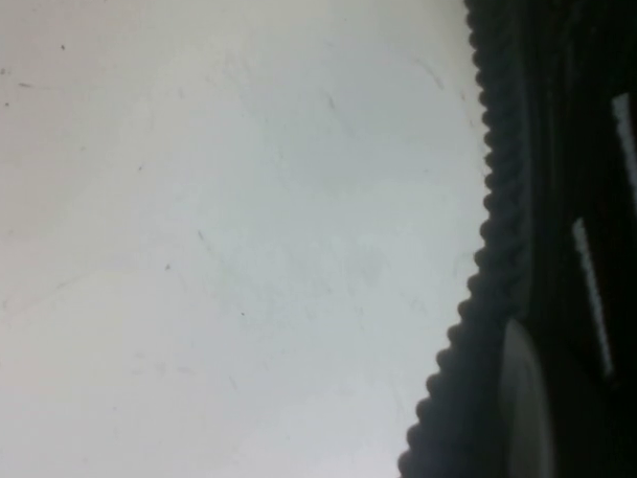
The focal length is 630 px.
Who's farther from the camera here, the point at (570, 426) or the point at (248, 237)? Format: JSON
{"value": "point at (248, 237)"}
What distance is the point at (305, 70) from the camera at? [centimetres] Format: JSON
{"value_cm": 37.1}
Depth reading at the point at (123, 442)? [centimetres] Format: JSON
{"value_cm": 32.2}
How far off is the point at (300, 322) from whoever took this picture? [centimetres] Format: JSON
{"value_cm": 35.8}
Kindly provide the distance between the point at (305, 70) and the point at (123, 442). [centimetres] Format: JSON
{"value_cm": 22.8}
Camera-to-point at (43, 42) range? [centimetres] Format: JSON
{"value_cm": 32.6}
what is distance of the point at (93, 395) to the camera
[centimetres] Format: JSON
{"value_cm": 31.9}
